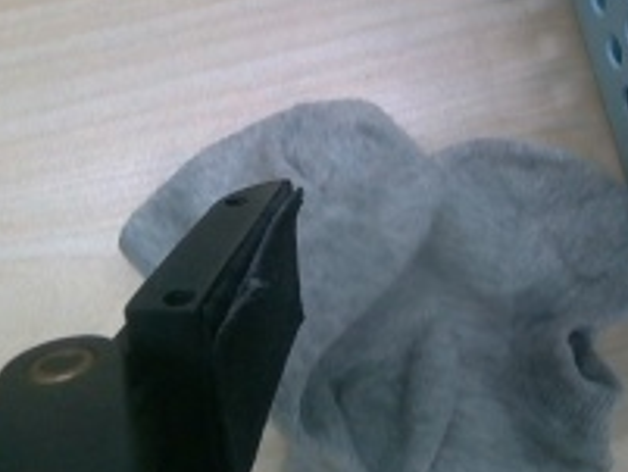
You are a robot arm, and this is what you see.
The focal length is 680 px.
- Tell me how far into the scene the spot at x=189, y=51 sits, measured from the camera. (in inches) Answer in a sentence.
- Judging by eye, the spot at x=189, y=51 is 7.7 in from the camera.
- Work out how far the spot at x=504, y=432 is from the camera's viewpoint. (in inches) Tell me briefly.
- The scene depth at the spot at x=504, y=432 is 7.0 in.
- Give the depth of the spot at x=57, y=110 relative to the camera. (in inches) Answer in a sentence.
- The z-distance from the camera to the spot at x=57, y=110 is 7.8 in.
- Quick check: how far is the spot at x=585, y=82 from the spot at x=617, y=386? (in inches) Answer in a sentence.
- As the crow flies, the spot at x=585, y=82 to the spot at x=617, y=386 is 3.4 in.
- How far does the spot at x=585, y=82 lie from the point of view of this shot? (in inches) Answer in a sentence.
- The camera sees the spot at x=585, y=82 at a depth of 7.4 in.
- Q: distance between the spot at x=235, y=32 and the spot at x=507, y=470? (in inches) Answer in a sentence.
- The vector from the spot at x=235, y=32 to the spot at x=507, y=470 has a length of 5.5 in.
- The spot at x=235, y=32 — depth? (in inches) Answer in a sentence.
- Along the camera's viewing axis, the spot at x=235, y=32 is 7.6 in out.
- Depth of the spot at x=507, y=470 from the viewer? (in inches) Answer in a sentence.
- The distance from the camera to the spot at x=507, y=470 is 7.0 in.
